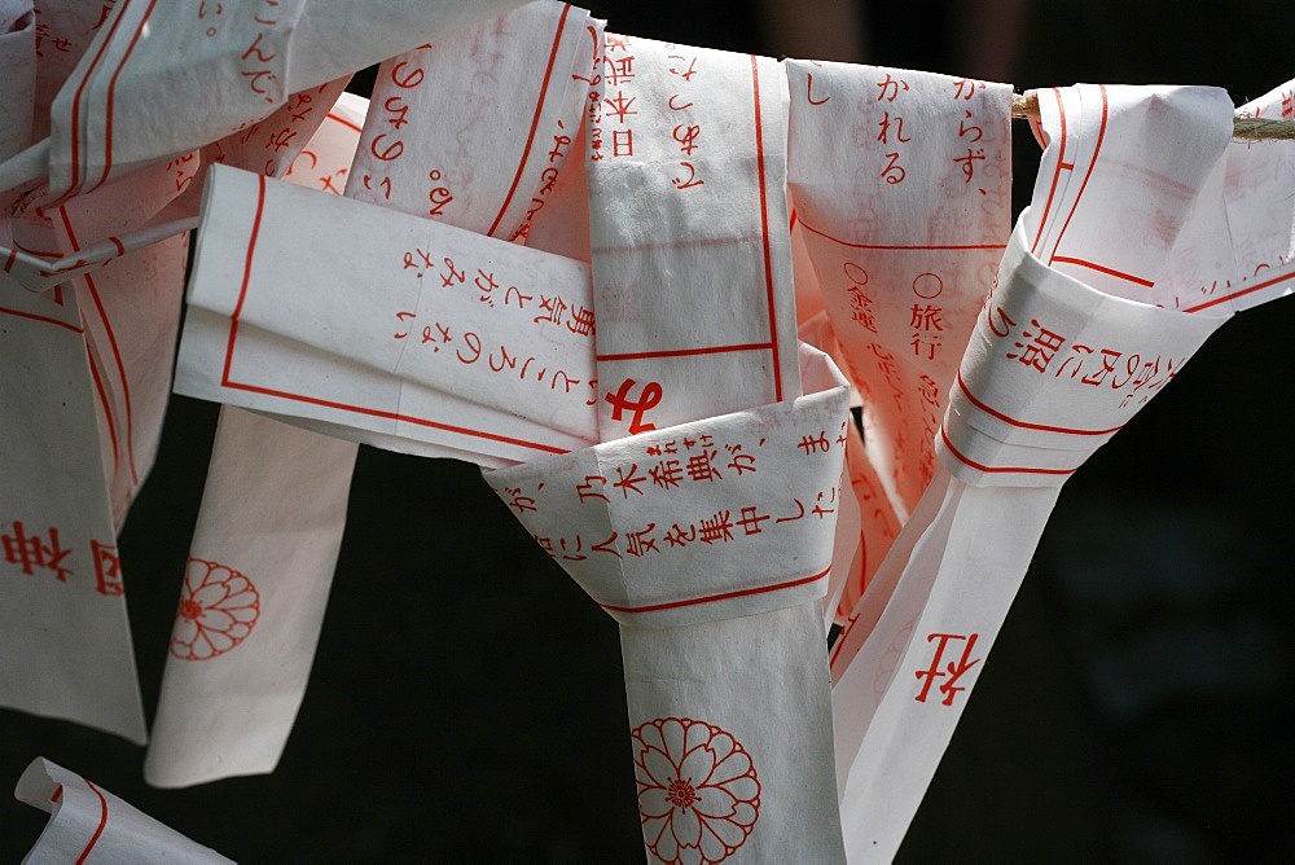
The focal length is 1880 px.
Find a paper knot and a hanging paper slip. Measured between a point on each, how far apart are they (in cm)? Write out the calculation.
Paper knot: at (1054, 373), depth ≈ 26.8 cm
Hanging paper slip: at (899, 250), depth ≈ 28.1 cm
Offset across the image ≈ 2.8 cm
Depth offset = 28.1 − 26.8 = 1.3 cm
Total distance = √(offset across the image² + depth offset²) = √(2.8² + 1.3²) = 3.1 cm
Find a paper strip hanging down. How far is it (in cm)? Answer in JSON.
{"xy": [258, 565], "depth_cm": 33.2}
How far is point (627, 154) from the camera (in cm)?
26.8
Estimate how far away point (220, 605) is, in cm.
32.8
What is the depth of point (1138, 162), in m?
0.271
